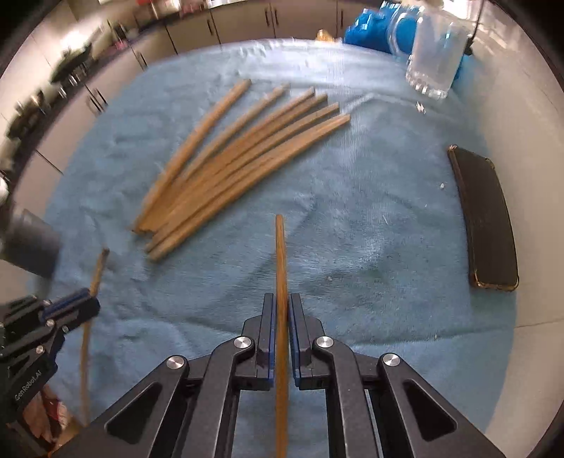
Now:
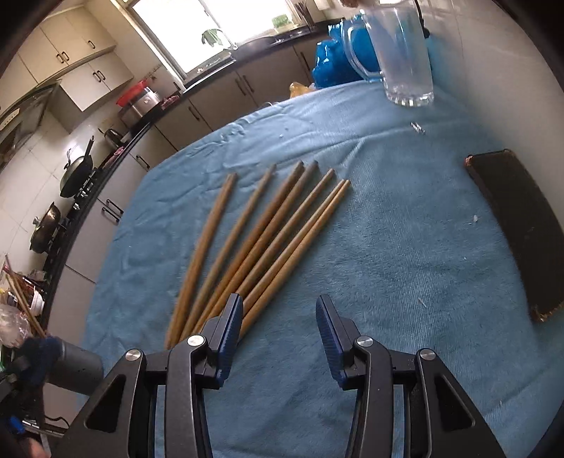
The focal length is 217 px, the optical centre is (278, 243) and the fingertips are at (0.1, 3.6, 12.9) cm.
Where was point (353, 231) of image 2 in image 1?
[342, 152]
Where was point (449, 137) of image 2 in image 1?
[443, 127]
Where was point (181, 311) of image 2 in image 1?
[164, 183]
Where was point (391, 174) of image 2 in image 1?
[386, 127]
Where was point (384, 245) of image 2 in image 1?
[364, 170]
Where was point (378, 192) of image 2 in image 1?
[370, 133]
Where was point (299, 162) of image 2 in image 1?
[312, 88]
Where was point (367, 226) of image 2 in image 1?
[354, 152]
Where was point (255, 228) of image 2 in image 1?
[255, 127]
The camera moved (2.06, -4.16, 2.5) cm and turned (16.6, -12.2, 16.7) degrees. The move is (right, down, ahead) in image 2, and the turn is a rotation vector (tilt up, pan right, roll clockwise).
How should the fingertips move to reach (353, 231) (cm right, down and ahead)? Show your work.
Same point in image 1: (342, 152)
Lens distortion: too large to triangulate
Estimated depth ≈ 16.1 cm
Right of the camera ≈ 5.8 cm
Down from the camera ≈ -0.9 cm
Offset = (right, down, depth) - fingertips = (5.8, -0.9, 16.1) - (0.1, 3.6, 12.9) = (5.7, -4.5, 3.2) cm
Would closing now pinch that exact spot? no
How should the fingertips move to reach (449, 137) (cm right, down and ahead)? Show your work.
Same point in image 1: (443, 127)
Lens distortion: too large to triangulate
Estimated depth ≈ 16.1 cm
Right of the camera ≈ 19.0 cm
Down from the camera ≈ -11.7 cm
Offset = (right, down, depth) - fingertips = (19.0, -11.7, 16.1) - (0.1, 3.6, 12.9) = (18.9, -15.3, 3.2) cm
Would closing now pinch that exact spot? no
